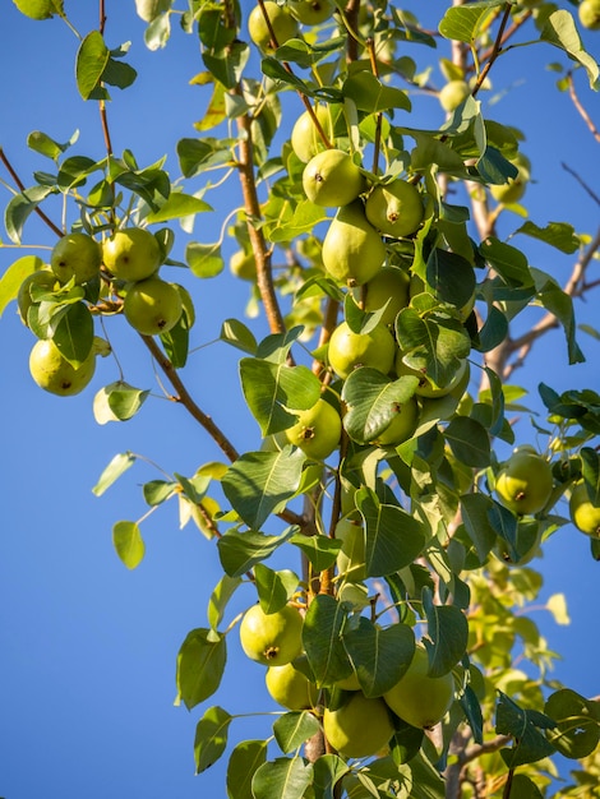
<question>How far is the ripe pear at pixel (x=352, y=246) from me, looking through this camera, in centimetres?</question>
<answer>approximately 125.7 centimetres</answer>
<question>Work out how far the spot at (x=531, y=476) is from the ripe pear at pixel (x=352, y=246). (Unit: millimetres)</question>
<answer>approximately 383 millimetres</answer>
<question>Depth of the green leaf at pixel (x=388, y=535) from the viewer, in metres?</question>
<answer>approximately 1.216 metres</answer>
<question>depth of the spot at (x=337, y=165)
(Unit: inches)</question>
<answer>approximately 50.0 inches</answer>
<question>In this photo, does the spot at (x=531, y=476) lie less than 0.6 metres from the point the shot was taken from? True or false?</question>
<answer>false</answer>
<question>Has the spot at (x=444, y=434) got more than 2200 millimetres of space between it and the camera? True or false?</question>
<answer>false</answer>
